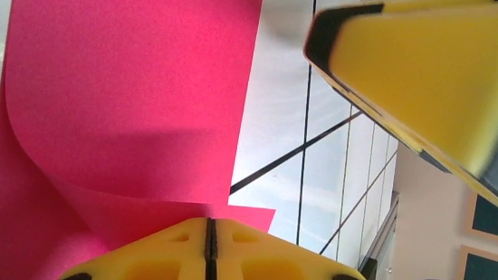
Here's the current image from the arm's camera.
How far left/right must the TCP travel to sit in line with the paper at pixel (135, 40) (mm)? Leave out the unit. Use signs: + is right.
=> -22
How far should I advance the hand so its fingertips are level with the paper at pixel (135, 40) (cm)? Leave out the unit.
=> 3.1
